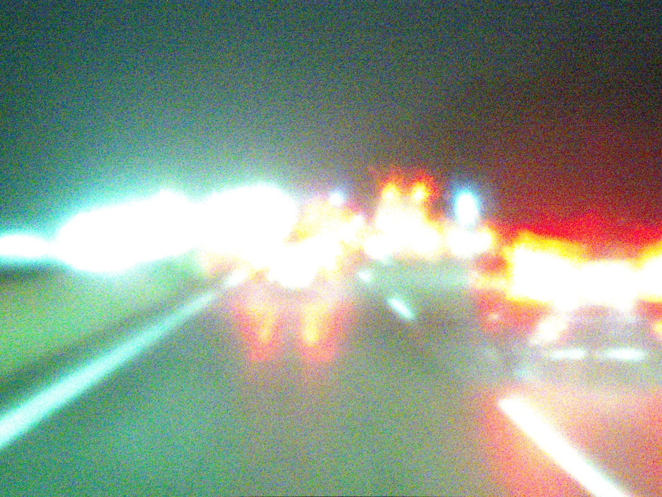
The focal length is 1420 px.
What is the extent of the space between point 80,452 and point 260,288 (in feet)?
62.2

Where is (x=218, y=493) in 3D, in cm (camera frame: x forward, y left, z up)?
(830, 66, -143)

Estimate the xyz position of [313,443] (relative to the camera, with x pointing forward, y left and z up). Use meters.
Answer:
(10.23, 0.12, -1.39)

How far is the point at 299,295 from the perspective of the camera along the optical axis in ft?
93.7

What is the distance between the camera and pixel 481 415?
11.9 meters

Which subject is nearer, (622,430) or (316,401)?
(622,430)

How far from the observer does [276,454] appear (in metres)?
9.77

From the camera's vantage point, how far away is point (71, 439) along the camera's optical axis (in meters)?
10.2

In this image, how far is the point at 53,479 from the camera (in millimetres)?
8599

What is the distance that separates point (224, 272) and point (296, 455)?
19.1 metres

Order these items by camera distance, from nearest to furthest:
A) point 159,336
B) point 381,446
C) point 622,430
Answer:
point 381,446, point 622,430, point 159,336

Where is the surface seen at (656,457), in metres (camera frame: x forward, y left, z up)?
(9.43, -2.16, -1.38)

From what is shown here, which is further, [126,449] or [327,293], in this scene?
[327,293]

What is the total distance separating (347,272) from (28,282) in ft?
41.9

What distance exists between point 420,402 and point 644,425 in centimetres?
224

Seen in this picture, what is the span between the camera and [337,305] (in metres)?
28.7

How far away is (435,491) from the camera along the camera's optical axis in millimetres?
8278

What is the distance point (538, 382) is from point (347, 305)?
51.2ft

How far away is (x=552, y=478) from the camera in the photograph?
8748mm

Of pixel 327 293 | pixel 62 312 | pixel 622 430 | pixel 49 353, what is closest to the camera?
pixel 622 430

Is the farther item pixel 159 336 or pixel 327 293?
pixel 327 293

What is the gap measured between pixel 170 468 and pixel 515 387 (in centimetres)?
506

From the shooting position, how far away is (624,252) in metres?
12.9
